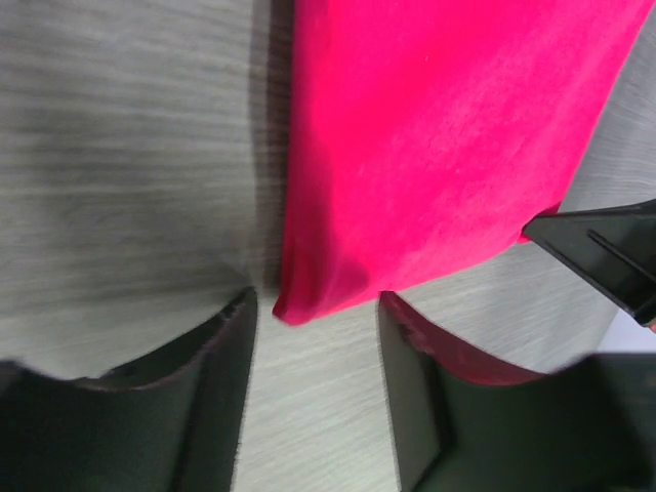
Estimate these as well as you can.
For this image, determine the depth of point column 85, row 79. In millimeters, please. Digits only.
94
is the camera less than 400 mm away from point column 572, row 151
Yes.
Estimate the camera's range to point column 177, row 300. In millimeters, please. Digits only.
133
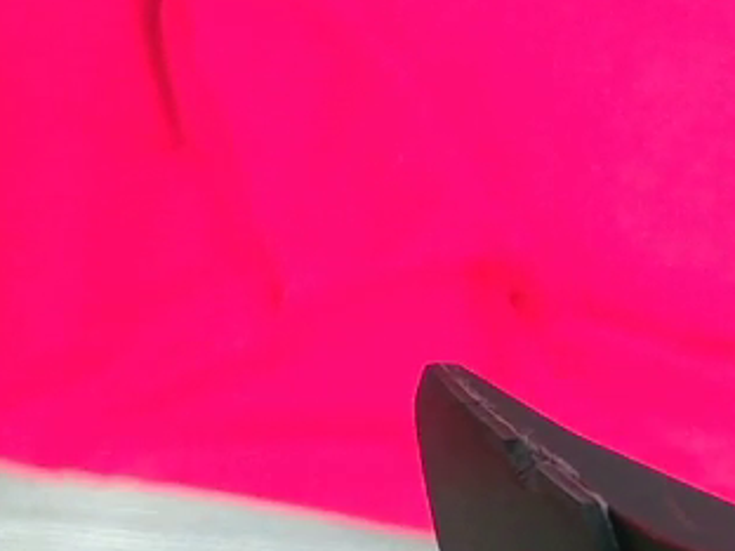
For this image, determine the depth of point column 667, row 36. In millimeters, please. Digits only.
361
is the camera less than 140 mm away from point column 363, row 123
No.
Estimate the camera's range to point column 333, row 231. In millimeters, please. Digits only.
304
